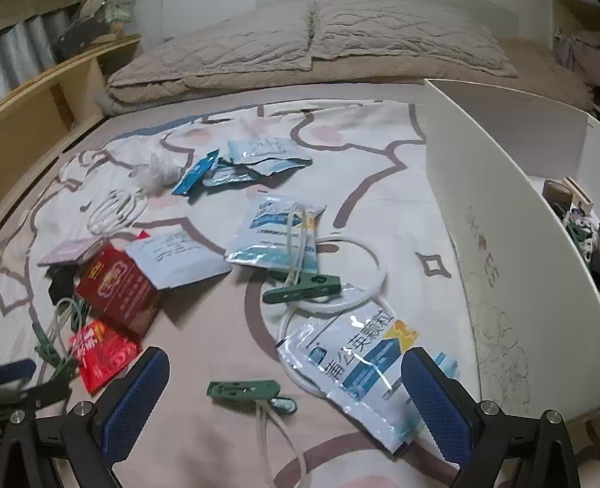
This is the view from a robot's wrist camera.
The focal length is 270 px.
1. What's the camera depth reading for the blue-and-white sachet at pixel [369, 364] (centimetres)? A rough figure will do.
14 cm
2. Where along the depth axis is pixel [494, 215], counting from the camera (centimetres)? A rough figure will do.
13 cm
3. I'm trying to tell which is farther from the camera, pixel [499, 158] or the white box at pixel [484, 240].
The white box at pixel [484, 240]
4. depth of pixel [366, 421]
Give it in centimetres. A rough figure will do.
12 cm
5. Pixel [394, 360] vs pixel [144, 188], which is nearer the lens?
Pixel [394, 360]
